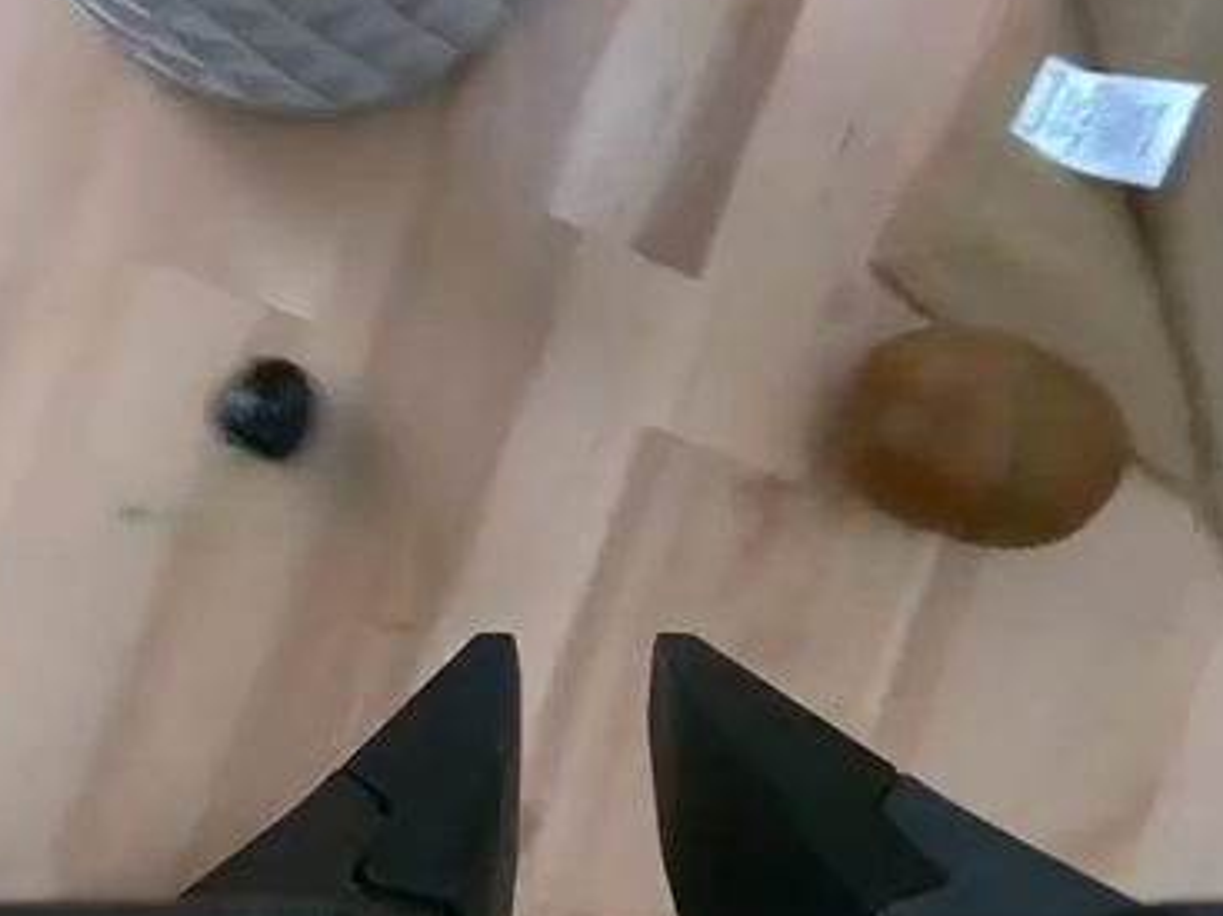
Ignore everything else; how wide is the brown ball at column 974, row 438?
approximately 2.6 inches
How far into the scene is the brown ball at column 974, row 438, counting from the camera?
approximately 10.0 inches
